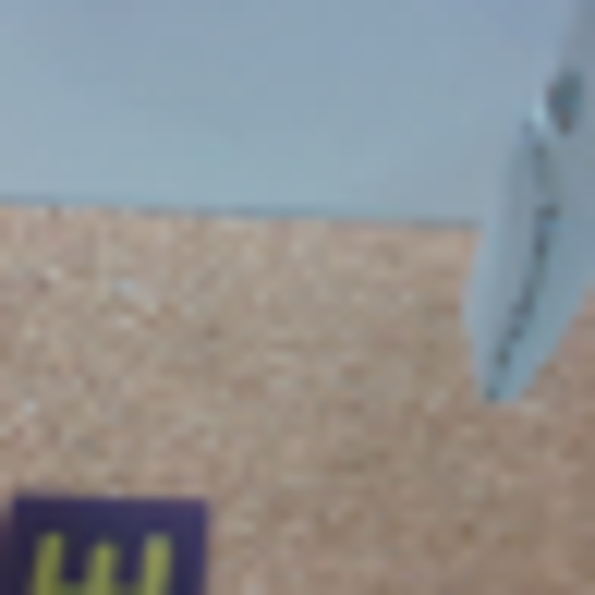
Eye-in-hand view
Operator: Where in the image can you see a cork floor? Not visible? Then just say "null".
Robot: <321, 431>
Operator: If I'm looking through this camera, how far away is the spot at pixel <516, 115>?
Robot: 37.3 centimetres.
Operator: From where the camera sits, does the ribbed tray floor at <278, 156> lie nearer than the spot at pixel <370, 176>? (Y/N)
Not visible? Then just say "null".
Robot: null
